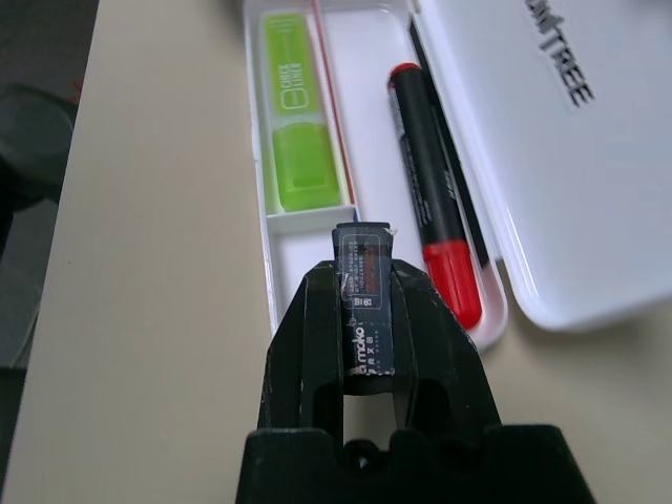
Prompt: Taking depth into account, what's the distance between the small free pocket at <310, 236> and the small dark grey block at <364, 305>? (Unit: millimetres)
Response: 69 millimetres.

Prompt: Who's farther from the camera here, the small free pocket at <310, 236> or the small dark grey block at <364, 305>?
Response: The small free pocket.

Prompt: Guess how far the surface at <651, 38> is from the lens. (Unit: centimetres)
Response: 12.1 centimetres.

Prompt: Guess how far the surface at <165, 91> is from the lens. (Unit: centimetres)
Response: 20.3 centimetres.

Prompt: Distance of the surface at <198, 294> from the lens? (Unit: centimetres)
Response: 16.5 centimetres.

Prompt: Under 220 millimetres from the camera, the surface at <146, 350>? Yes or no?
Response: Yes.

